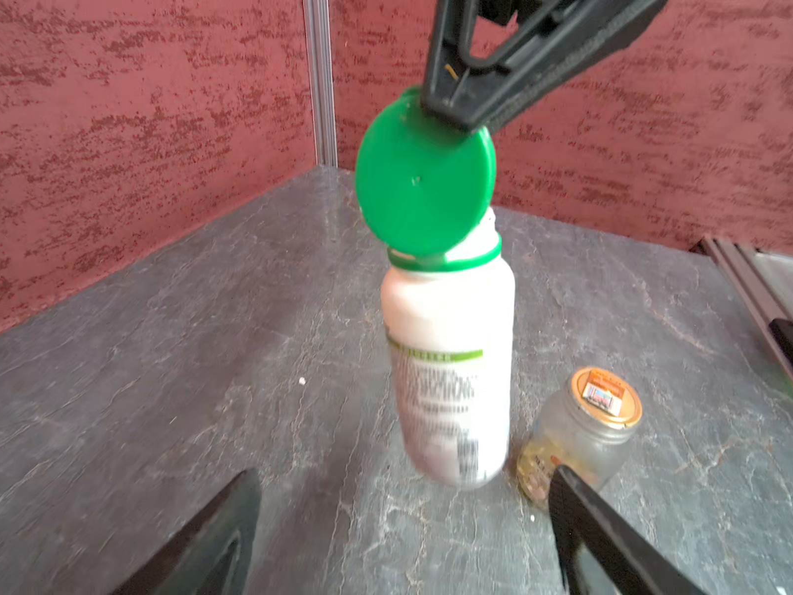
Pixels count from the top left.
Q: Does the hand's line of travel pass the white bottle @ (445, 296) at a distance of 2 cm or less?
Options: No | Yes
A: No
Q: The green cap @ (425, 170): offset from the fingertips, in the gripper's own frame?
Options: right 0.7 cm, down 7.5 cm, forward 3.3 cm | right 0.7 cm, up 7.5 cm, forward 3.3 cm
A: right 0.7 cm, up 7.5 cm, forward 3.3 cm
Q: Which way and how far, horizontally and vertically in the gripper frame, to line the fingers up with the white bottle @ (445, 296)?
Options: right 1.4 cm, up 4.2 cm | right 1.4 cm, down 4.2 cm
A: right 1.4 cm, up 4.2 cm
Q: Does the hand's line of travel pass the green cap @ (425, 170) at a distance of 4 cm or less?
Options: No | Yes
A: No
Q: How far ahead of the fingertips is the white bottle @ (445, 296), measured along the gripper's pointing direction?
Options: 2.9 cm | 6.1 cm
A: 2.9 cm
